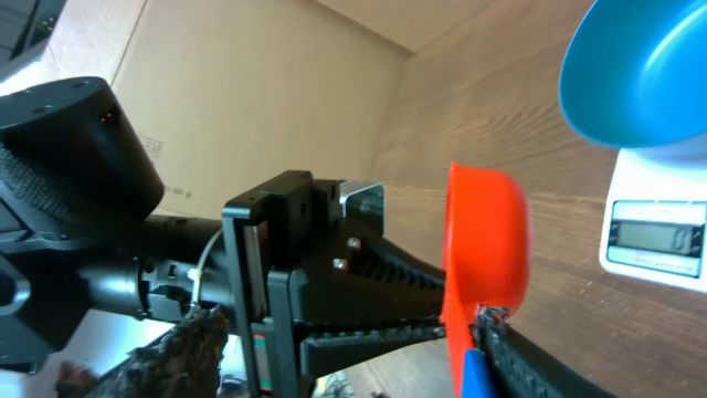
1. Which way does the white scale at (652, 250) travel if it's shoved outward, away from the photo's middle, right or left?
Right.
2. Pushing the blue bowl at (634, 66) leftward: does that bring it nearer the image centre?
Yes.
